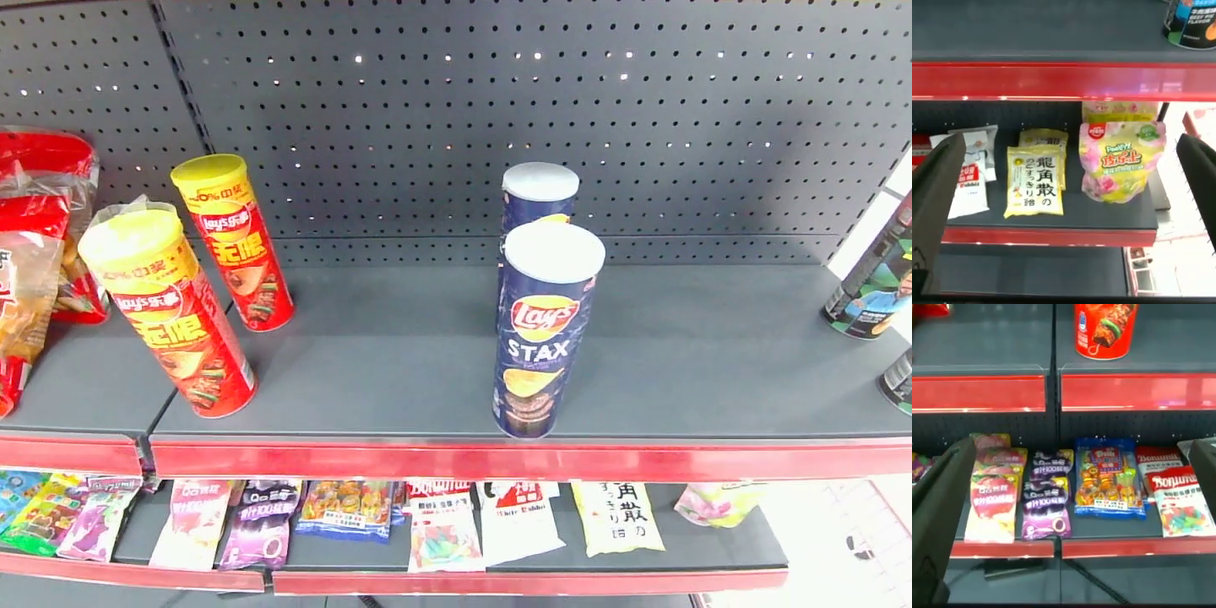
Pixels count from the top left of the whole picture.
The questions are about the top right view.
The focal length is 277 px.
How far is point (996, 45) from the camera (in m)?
0.300
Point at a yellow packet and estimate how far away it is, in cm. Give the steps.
Pixel: (1032, 182)
Endpoints: (1008, 182), (1058, 179)
Size in pixels = sqrt((1058 - 1008)^2 + (182 - 179)^2) = 50 px
Physical size ≈ 11.8 cm
Distance = focal length * physical size / size in pixels = 277 * 11.8 / 50 = 65.4 cm
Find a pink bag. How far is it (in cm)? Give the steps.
Pixel: (1121, 160)
Endpoints: (1081, 162), (1156, 162)
Size in pixels = 1156 - 1081 = 75 px
Physical size ≈ 15.3 cm
Distance = focal length * physical size / size in pixels = 277 * 15.3 / 75 = 56.5 cm
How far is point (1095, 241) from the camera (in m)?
0.617
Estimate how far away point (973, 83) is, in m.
0.295
